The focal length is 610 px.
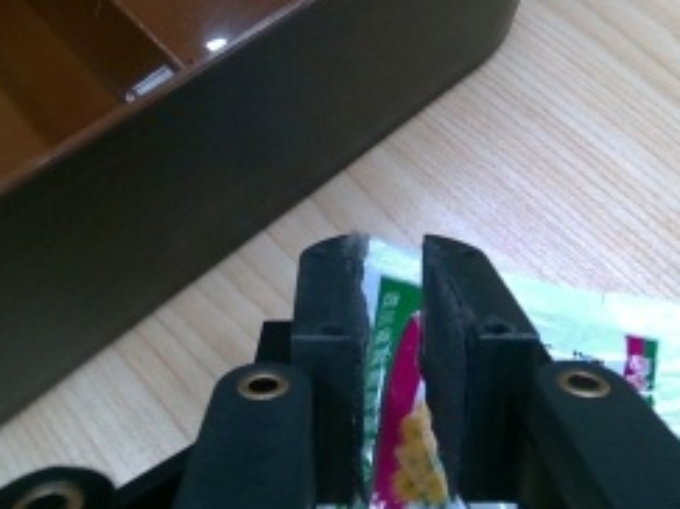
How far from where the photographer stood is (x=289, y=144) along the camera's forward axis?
0.129 metres

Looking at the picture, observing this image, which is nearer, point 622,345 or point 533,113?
point 622,345

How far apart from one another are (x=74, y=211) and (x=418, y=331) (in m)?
0.075

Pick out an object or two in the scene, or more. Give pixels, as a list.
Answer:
- small snack packet (586, 356)

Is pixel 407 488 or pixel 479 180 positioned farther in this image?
pixel 479 180

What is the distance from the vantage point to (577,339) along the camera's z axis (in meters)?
0.137

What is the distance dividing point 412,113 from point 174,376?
0.091 m

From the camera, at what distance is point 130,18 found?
111mm

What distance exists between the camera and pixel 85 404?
0.433 ft

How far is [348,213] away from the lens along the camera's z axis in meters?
0.155

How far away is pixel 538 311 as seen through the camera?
14.3cm

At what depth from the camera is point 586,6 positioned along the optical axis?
0.189 m

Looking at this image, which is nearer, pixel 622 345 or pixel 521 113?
pixel 622 345

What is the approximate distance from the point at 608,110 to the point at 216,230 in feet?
0.382

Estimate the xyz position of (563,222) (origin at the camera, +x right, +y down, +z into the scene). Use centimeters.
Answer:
(5.8, -0.8, 15.6)

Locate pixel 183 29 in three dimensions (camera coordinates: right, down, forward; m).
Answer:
(-0.046, -0.066, 0.176)

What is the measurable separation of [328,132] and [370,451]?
0.070 m

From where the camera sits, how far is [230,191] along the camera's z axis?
125 millimetres
